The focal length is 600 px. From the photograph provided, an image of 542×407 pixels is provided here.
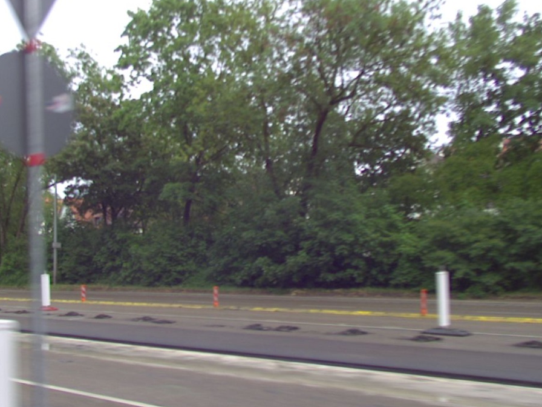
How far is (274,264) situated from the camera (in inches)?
1130

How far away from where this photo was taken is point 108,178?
1326 inches

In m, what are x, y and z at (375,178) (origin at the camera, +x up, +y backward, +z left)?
(1.24, -34.32, -5.64)

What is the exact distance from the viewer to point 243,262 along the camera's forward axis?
99.3 feet

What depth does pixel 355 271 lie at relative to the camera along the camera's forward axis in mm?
26033

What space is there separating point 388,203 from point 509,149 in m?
7.01

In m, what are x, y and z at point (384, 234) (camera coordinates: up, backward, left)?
(-1.29, -26.19, -4.70)

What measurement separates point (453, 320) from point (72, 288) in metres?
25.8

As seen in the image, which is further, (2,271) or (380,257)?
(2,271)

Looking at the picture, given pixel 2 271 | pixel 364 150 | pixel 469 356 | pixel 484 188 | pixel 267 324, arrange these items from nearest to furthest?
pixel 469 356 → pixel 267 324 → pixel 484 188 → pixel 364 150 → pixel 2 271

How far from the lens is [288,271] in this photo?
2688 centimetres

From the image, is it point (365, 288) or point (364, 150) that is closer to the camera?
point (365, 288)

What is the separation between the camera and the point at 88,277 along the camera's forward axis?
121 feet

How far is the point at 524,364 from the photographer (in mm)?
8841

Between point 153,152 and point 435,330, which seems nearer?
point 435,330

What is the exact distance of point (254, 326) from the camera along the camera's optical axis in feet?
45.8

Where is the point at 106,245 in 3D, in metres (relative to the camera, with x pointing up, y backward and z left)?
(-2.41, -35.31, 9.90)

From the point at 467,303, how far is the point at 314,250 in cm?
708

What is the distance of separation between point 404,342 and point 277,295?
16350 mm

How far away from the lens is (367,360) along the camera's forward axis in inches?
364

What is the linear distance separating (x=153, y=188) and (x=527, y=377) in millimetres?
32867

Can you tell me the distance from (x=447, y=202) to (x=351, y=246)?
435cm

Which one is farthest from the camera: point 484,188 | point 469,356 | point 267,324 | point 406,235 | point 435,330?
point 484,188
